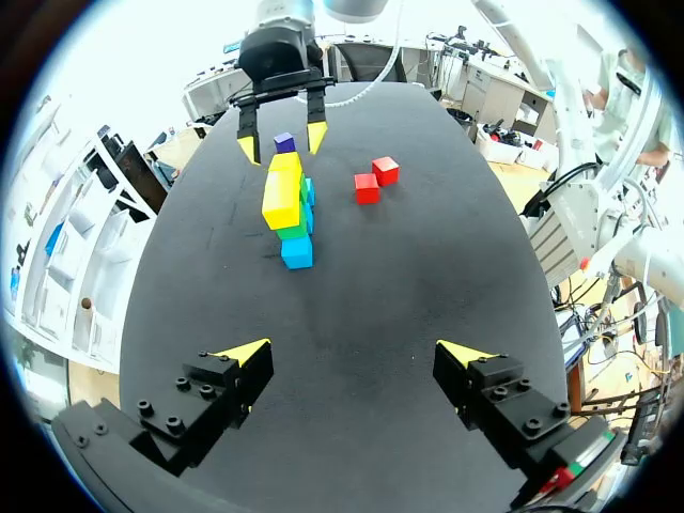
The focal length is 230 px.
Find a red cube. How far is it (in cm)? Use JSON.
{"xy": [367, 182], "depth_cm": 28.9}
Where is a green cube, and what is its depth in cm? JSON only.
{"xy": [293, 232], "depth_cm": 23.2}
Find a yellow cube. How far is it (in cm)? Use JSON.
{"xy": [279, 207], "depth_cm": 19.5}
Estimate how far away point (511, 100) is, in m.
1.168
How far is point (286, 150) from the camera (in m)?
0.376
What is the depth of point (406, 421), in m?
0.178
